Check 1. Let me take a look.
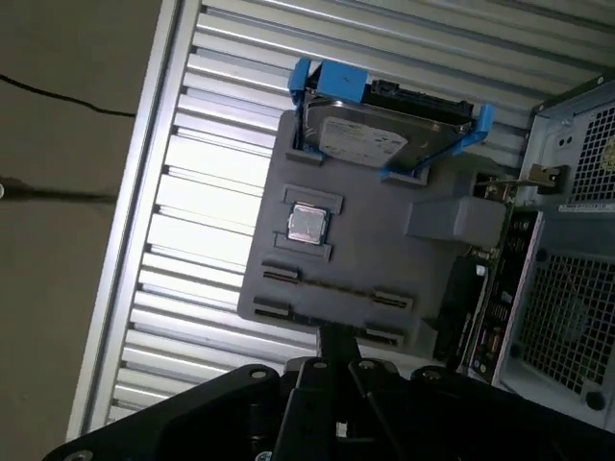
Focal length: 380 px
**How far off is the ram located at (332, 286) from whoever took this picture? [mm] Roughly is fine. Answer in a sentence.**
From the lens, the ram located at (332, 286) is about 365 mm away.

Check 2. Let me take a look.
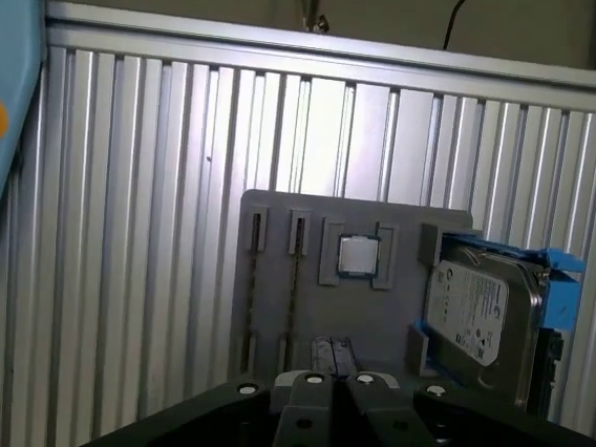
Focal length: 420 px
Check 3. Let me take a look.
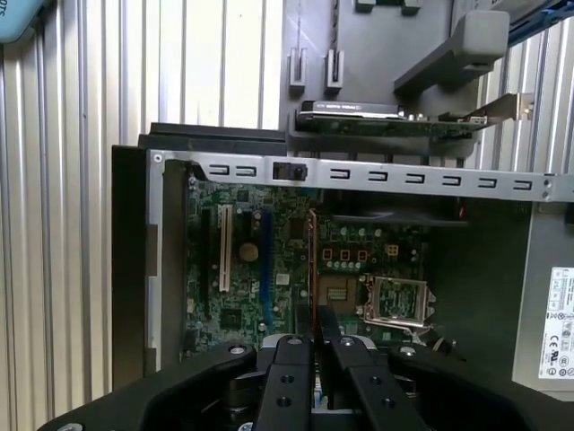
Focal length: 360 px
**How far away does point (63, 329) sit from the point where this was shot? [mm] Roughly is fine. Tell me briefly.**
The camera's distance to point (63, 329) comes out to 380 mm.

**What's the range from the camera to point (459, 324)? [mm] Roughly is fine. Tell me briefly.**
Along the camera's viewing axis, point (459, 324) is 308 mm out.

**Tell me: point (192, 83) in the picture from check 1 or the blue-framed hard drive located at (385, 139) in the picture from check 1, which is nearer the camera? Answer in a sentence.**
Between the blue-framed hard drive located at (385, 139) in the picture from check 1 and point (192, 83) in the picture from check 1, the nearer to the camera turns out to be the blue-framed hard drive located at (385, 139) in the picture from check 1.

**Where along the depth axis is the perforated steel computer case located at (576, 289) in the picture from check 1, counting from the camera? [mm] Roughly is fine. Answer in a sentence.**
The perforated steel computer case located at (576, 289) in the picture from check 1 sits 265 mm from the camera.

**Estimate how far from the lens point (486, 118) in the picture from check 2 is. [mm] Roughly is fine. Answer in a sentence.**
Point (486, 118) in the picture from check 2 is at a depth of 370 mm.

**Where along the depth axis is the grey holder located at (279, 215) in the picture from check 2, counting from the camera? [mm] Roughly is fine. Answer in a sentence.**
Looking through the camera, the grey holder located at (279, 215) in the picture from check 2 is about 358 mm away.

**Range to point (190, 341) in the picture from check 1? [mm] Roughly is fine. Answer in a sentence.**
The estimated depth of point (190, 341) in the picture from check 1 from the camera is 377 mm.

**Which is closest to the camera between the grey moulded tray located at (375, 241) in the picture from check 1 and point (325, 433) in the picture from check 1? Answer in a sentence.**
Weighing the grey moulded tray located at (375, 241) in the picture from check 1 against point (325, 433) in the picture from check 1 for camera distance, the nearer is point (325, 433) in the picture from check 1.

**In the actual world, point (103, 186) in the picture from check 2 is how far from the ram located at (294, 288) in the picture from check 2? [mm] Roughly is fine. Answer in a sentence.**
The vector from point (103, 186) in the picture from check 2 to the ram located at (294, 288) in the picture from check 2 has a length of 188 mm.

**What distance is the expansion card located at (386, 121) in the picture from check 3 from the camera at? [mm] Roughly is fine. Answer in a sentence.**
Judging by eye, the expansion card located at (386, 121) in the picture from check 3 is 294 mm from the camera.

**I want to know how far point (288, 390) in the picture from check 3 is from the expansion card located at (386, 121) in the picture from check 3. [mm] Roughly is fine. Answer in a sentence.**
The straight-line distance between point (288, 390) in the picture from check 3 and the expansion card located at (386, 121) in the picture from check 3 is 256 mm.

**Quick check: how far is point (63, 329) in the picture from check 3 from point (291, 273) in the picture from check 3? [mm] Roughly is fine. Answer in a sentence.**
The distance of point (63, 329) in the picture from check 3 from point (291, 273) in the picture from check 3 is about 256 mm.

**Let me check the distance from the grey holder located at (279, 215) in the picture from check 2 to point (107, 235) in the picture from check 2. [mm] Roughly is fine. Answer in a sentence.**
The 3D distance between the grey holder located at (279, 215) in the picture from check 2 and point (107, 235) in the picture from check 2 comes to 154 mm.

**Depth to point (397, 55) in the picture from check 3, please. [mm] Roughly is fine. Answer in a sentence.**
Point (397, 55) in the picture from check 3 lies at roughly 356 mm from the camera.

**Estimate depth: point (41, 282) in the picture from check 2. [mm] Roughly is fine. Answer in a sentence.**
Seen from the camera, point (41, 282) in the picture from check 2 lies at a depth of 363 mm.

